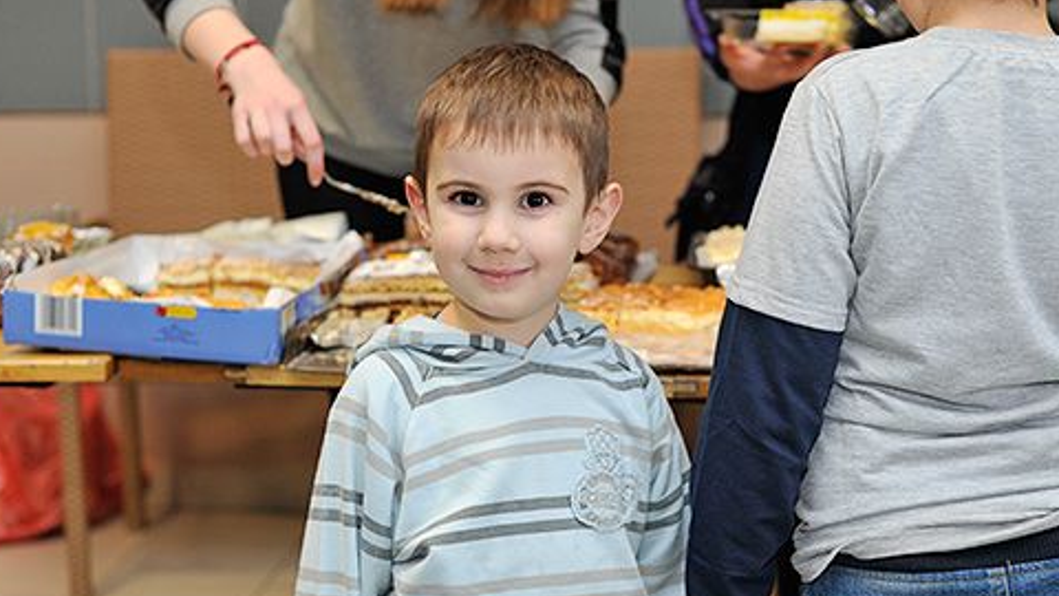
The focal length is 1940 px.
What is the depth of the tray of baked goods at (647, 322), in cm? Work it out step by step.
Opposite edges: (570, 305), (722, 315)
True span ≈ 17.9 cm
Span in pixels = sqrt((722 - 570)^2 + (315 - 305)^2) = 152 px
Distance from the camera = focal length * true span / span in pixels = 1940 * 17.9 / 152 = 228.5 cm
